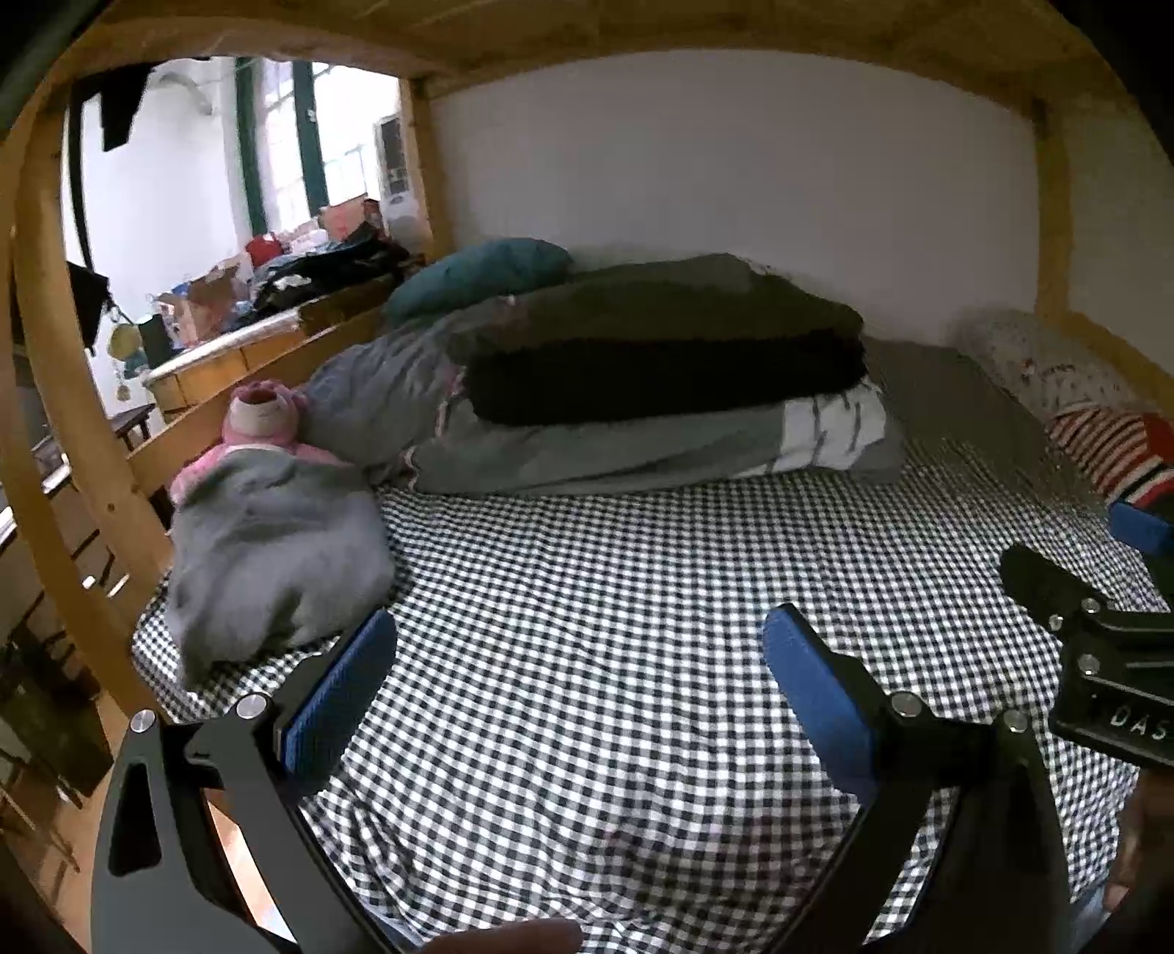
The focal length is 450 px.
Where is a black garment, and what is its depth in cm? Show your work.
Position in the image: (564, 382)
Edges: (662, 340), (667, 414)
Size in pixels = √((667 - 662)² + (414 - 340)²) = 74 px
Physical size ≈ 10.5 cm
Distance = focal length × physical size / size in pixels = 450 × 10.5 / 74 = 63.9 cm
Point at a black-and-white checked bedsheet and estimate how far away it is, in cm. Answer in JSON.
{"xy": [580, 740], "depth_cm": 32.2}
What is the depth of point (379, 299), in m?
1.10
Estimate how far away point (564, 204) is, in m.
1.20
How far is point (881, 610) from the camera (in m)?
0.38
